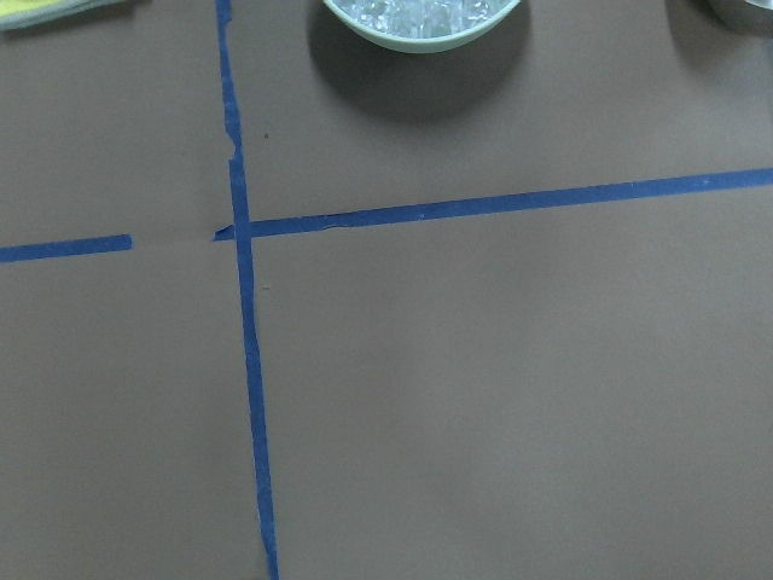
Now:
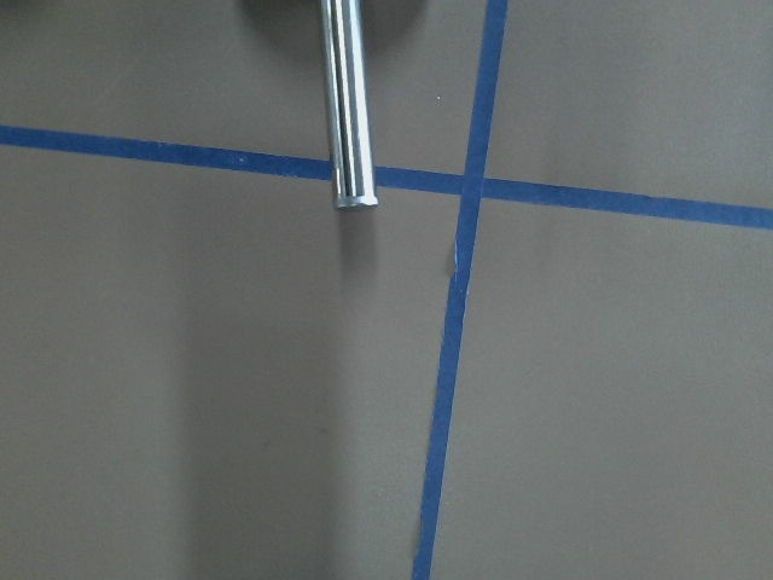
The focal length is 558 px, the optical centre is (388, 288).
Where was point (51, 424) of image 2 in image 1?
[566, 453]
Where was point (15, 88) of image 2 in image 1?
[497, 164]
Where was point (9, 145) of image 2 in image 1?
[497, 212]
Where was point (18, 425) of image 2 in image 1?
[535, 460]
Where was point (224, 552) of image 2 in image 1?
[749, 542]
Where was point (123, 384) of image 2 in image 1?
[629, 401]
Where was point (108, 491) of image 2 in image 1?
[628, 505]
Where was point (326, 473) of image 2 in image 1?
out of view
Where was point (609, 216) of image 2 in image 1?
out of view
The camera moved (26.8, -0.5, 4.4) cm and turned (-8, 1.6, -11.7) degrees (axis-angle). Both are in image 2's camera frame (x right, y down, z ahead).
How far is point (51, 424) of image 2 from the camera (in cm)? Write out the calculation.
In image 1: (566, 453)
Lens distortion: small
Without the rotation = (566, 453) rotated by (8, -1.6, 11.7) degrees = (516, 400)
Shift in x = 516 - 51 = 465 px
Pixels from centre = 516 - 388 = 128 px
Depth = (focal length * move right - pixels from centre * move ahead) / shift = (558 * 26.8 - 128 * 4.4) / 465 = (14954.4 - 563.2) / 465 = 14391.2 / 465 = 30.9 cm
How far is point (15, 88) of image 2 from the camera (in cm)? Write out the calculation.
In image 1: (497, 164)
Lens distortion: small
Without the rotation = (497, 164) rotated by (8, -1.6, 11.7) degrees = (517, 105)
Shift in x = 517 - 15 = 502 px
Pixels from centre = 517 - 388 = 129 px
Depth = (focal length * move right - pixels from centre * move ahead) / shift = (558 * 26.8 - 129 * 4.4) / 502 = (14954.4 - 567.6) / 502 = 14386.8 / 502 = 28.7 cm
